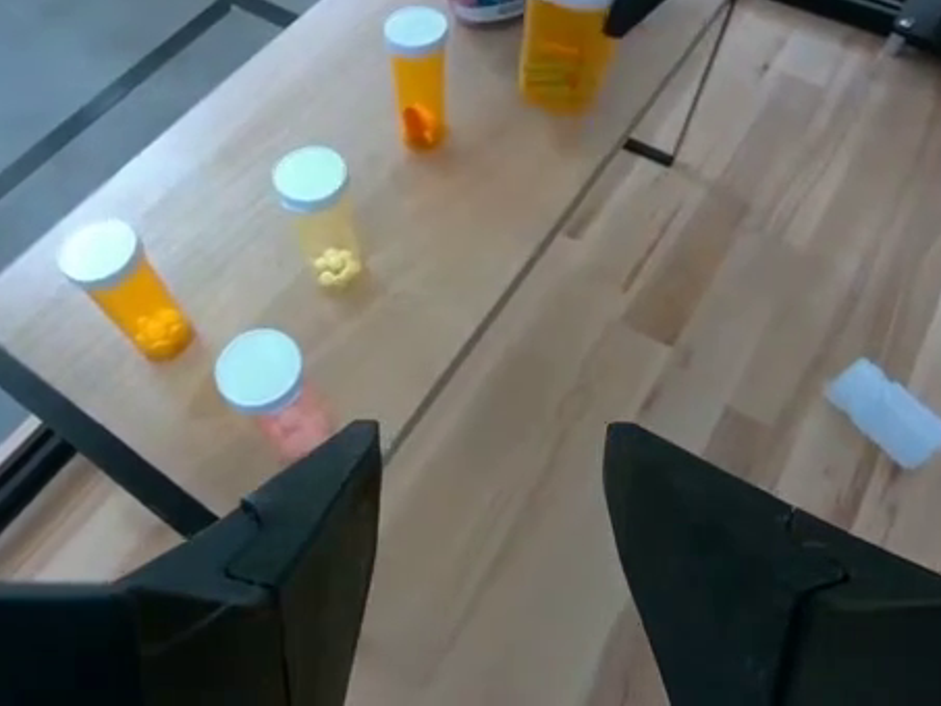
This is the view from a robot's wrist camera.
Prompt: Is it a move to the right to line the TCP up with the yellowish vial at pixel column 312, row 216?
Response: No

Prompt: Along the line the hand is pointing, how far ahead of the fingertips does the yellowish vial at pixel column 312, row 216 lie? (Unit: millimetres)
Response: 149 mm

Prompt: In the gripper's camera frame: up or down to point at the yellowish vial at pixel column 312, row 216?
Response: Up

